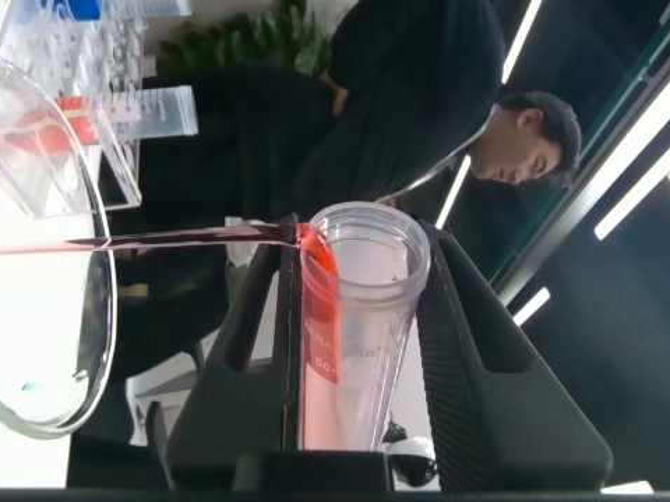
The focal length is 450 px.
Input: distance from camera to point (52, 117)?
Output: 25.6 centimetres.
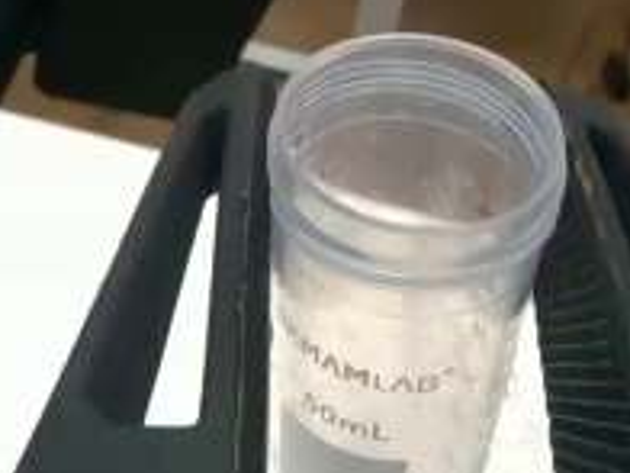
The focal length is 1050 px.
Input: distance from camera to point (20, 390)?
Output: 32.7 centimetres.
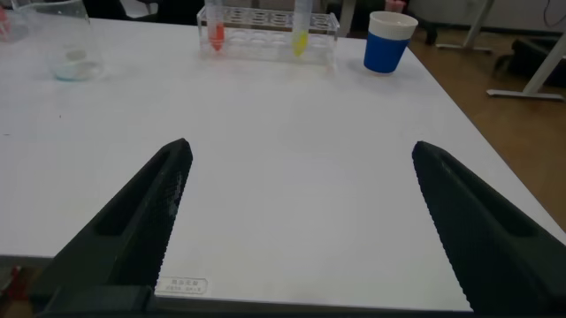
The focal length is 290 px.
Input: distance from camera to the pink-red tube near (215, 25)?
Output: 47.6 centimetres.
